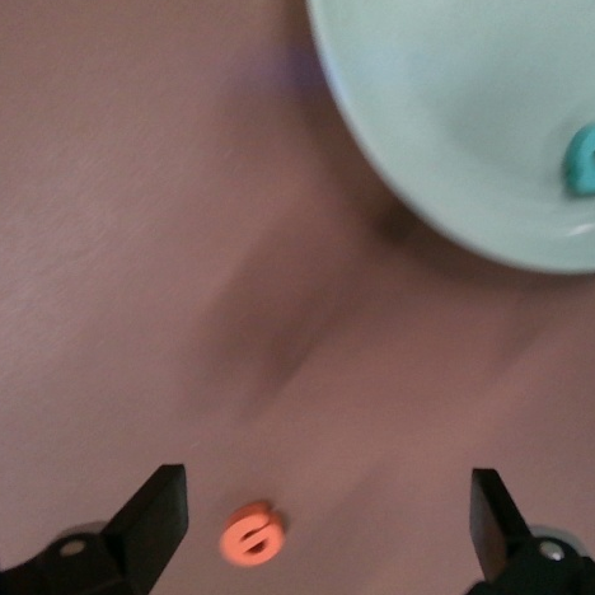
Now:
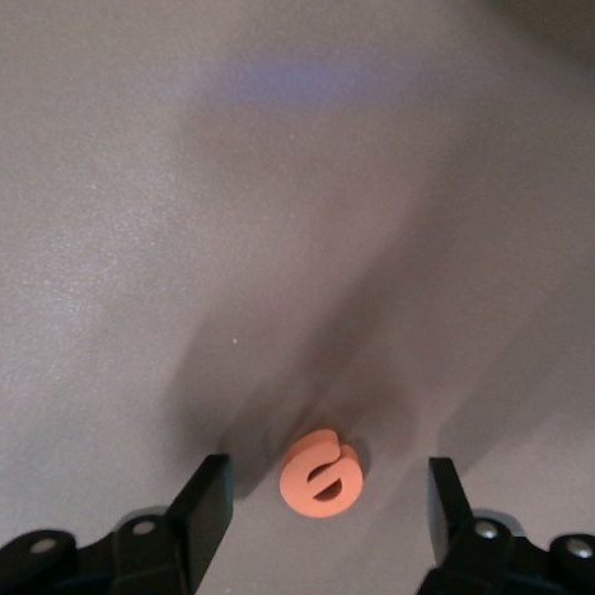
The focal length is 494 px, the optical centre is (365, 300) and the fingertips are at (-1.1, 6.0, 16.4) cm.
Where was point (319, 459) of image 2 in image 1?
[251, 525]
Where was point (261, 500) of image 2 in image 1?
[204, 553]
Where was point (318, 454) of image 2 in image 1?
[251, 522]
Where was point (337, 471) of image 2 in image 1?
[264, 533]
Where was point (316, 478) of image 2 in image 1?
[247, 539]
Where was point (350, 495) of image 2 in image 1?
[272, 550]
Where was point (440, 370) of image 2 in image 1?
[342, 465]
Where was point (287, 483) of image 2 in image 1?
[225, 543]
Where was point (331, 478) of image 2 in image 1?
[258, 539]
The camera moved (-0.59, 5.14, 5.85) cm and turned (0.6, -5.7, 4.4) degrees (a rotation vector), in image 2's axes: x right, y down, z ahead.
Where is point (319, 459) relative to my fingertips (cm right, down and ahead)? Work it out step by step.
Same point in image 1: (251, 525)
Lens distortion: small
Corrected for the turn = (251, 525) rotated by (-0.6, 5.7, -4.4) degrees = (319, 534)
Shift in y = 534 − 459 = 75 px
Pixels from centre = 534 − 300 = 234 px
Depth = (focal length × move down − pixels from centre × move ahead) ÷ shift = (494 × 5.14 − 234 × 5.85) ÷ 75 = (2539.16 − 1368.9) ÷ 75 = 1170.26 ÷ 75 = 15.6 cm
Right of the camera = (x − centre x) × depth ÷ focal length = (319 − 365) × 15.6 ÷ 494 = -1.5 cm
Down from the camera = (y − centre y) × depth ÷ focal length = (459 − 300) × 15.6 ÷ 494 = 5.0 cm
Offset = (right, down, depth) − fingertips = (-1.5, 5.0, 15.6) − (-1.1, 6.0, 16.4) = (-0.4, -1.0, -0.8) cm
Would closing now pinch that exact spot? maybe
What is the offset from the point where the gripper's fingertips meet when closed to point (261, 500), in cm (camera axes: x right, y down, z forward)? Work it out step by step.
Same point in image 1: (204, 553)
Lens distortion: small
Corrected for the turn = (204, 553) rotated by (-0.6, 5.7, -4.4) degrees = (276, 563)
Shift in y = 563 − 500 = 63 px
Pixels from centre = 563 − 300 = 263 px
Depth = (focal length × move down − pixels from centre × move ahead) ÷ shift = (494 × 5.14 − 263 × 5.85) ÷ 63 = (2539.16 − 1538.55) ÷ 63 = 1000.61 ÷ 63 = 15.9 cm
Right of the camera = (x − centre x) × depth ÷ focal length = (261 − 365) × 15.9 ÷ 494 = -3.3 cm
Down from the camera = (y − centre y) × depth ÷ focal length = (500 − 300) × 15.9 ÷ 494 = 6.4 cm
Offset = (right, down, depth) − fingertips = (-3.3, 6.4, 15.9) − (-1.1, 6.0, 16.4) = (-2.2, 0.4, -0.5) cm
Would closing now pinch that exact spot? maybe
